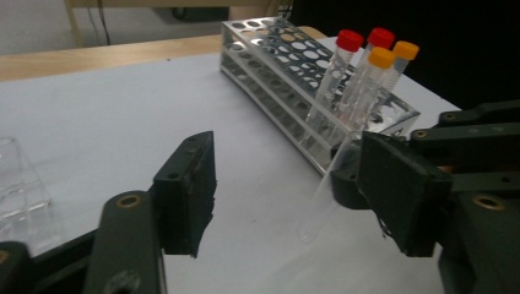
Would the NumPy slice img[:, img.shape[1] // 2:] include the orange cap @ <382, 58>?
yes
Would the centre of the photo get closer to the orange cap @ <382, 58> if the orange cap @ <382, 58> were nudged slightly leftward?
yes
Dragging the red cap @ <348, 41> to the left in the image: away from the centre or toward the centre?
toward the centre
